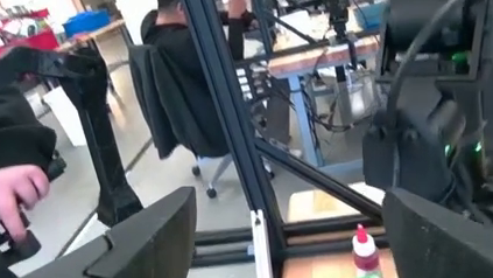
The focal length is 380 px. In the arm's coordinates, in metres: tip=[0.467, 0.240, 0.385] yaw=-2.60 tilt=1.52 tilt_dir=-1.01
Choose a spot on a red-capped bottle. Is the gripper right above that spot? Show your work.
Red-capped bottle: pixel (365, 247)
Where the gripper would land: below the image
Error right in the image ≈ 0.045 m
Error up in the image ≈ 0.311 m
Image right, in the arm's axes = (cos(yaw), sin(yaw)) = (cos(-2.60), sin(-2.60)) = (-0.857, -0.516)
Image up, in the arm's axes = (-sin(yaw), cos(yaw)) = (0.516, -0.857)
Move = error right * image right + error up * image up = 0.045 * (-0.857, -0.516) + 0.311 * (0.516, -0.857) = (0.122, -0.290) m
New position = tip + move = (0.467, 0.240) + (0.122, -0.290) = (0.589, -0.050) m
Distance to move = sqrt(0.122^2 + (-0.290)^2) = 0.315 m
Lined up (within 0.02 m)? 0.315 >= 0.02, so no
